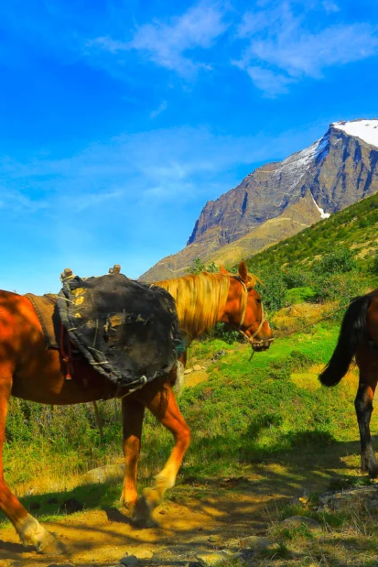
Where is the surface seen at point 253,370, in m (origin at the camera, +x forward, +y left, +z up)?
(11.67, -1.64, -2.23)

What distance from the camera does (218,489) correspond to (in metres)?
5.81

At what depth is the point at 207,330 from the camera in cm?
534

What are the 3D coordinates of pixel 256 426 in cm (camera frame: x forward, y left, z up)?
(833, -124, -262)

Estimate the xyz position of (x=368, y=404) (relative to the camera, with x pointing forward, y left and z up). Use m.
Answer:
(6.38, -2.51, -1.69)

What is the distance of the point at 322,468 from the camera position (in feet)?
22.0

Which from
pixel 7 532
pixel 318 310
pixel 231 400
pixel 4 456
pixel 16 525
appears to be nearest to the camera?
pixel 16 525

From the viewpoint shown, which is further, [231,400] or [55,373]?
[231,400]

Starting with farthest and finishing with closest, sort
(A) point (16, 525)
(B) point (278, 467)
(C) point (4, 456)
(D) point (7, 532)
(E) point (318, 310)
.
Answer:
(E) point (318, 310) > (C) point (4, 456) > (B) point (278, 467) > (D) point (7, 532) > (A) point (16, 525)

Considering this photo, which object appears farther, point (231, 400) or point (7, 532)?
point (231, 400)

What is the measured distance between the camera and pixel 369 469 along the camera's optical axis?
6.10m

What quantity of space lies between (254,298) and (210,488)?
2.52 metres

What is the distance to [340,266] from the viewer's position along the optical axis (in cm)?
2249

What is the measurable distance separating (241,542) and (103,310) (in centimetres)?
231

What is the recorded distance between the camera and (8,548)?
13.6ft

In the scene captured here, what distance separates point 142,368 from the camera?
4324 millimetres

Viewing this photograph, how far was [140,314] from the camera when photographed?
172 inches

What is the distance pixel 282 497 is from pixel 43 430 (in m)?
5.35

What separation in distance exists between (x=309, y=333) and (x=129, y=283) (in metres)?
10.6

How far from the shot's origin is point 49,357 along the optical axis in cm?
420

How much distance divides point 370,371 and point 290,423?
255cm

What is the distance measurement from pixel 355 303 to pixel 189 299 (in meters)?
2.89
